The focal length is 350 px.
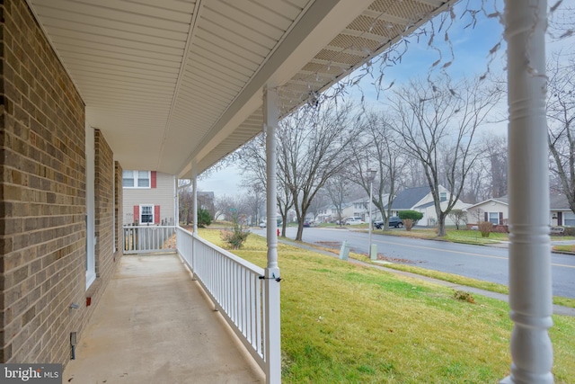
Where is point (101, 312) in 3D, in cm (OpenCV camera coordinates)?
(-235, 152, 437)

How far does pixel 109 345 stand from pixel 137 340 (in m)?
0.25

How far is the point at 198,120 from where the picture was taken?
4051 mm

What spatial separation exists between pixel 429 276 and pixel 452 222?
7.67ft

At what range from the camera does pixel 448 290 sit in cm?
604

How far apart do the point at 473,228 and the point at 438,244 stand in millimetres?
4227

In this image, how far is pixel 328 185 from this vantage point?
1212cm

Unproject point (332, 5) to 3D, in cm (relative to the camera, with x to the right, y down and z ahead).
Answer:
(20, -81, 151)

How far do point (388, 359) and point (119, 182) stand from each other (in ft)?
23.5

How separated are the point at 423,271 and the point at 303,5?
739cm

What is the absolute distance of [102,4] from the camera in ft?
5.90

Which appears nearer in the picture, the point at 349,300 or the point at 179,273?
the point at 349,300

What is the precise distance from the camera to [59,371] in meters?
2.26

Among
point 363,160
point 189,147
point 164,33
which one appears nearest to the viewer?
point 164,33

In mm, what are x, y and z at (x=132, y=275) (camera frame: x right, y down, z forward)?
(-3017, 1627, 6738)

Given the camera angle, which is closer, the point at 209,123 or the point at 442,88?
the point at 442,88

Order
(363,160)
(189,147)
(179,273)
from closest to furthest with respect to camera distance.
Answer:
(189,147) < (179,273) < (363,160)

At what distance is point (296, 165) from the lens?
12797 mm

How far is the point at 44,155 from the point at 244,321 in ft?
6.99

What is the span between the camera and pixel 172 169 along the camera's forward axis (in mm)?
9914

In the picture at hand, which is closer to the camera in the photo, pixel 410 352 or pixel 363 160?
pixel 410 352

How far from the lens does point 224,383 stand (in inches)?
105

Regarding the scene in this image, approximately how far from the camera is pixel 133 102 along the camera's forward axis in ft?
11.5
